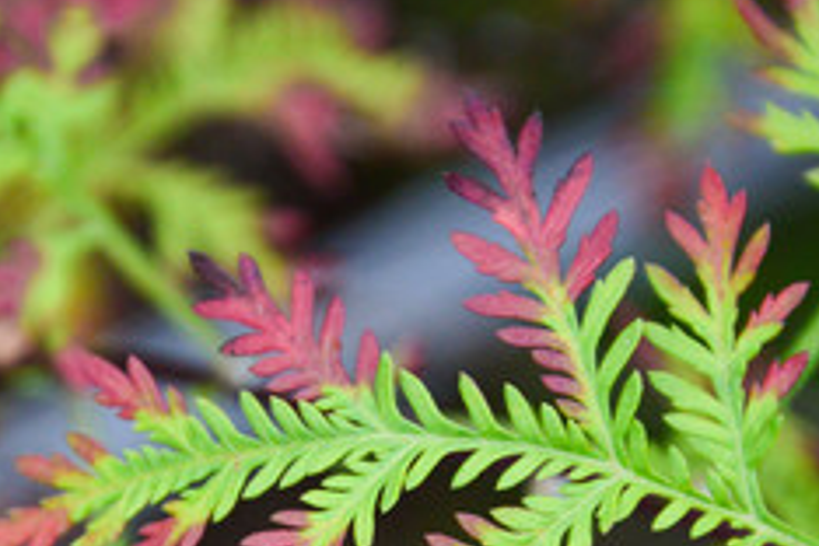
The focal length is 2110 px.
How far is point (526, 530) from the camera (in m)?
0.19
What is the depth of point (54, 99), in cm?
26.0
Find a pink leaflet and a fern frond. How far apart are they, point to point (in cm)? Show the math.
Pink leaflet: at (530, 243), depth: about 19.5 cm
Fern frond: at (470, 442), depth: about 19.6 cm
Difference in the image plane: about 1.9 cm
Depth difference = 19.6 - 19.5 = 0.1 cm
Straight-line distance = sqrt(difference in the image plane^2 + depth difference^2) = sqrt(1.9^2 + 0.1^2) = 1.9 cm
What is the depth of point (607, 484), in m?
0.20
